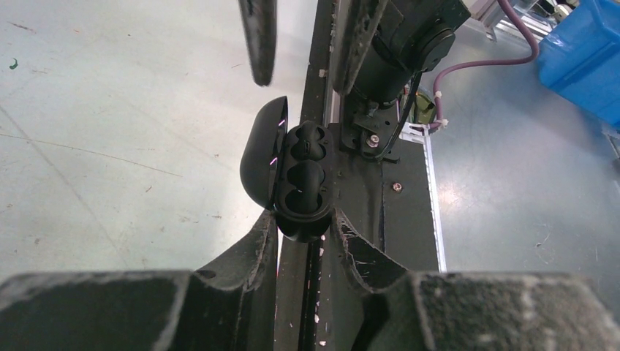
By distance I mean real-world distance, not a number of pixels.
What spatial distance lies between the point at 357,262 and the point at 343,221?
0.041 metres

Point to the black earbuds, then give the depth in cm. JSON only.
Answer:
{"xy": [308, 142], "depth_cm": 13.9}

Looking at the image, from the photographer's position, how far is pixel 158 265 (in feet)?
0.747

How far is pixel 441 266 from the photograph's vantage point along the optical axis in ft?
0.987

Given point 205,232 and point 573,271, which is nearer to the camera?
point 205,232

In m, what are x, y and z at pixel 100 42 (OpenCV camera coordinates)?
(-0.206, -0.131, 0.302)

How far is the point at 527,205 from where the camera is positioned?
0.385m

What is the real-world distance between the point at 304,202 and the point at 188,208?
16.4 cm

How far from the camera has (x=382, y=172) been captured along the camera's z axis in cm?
33.0

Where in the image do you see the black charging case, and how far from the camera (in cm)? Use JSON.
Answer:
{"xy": [301, 183], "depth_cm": 12.7}

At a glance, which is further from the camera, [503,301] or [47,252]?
[47,252]

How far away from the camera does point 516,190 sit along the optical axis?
0.393 metres

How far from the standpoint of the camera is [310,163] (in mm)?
131

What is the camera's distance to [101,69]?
0.948ft

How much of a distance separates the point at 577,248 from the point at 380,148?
0.278 m

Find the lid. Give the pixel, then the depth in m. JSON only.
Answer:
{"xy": [259, 153], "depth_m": 0.127}

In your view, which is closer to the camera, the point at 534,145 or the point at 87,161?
the point at 87,161

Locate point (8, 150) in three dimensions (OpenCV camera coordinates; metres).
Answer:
(-0.226, -0.019, 0.231)

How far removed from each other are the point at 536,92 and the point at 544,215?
26.0 cm

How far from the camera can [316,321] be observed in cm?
24.3
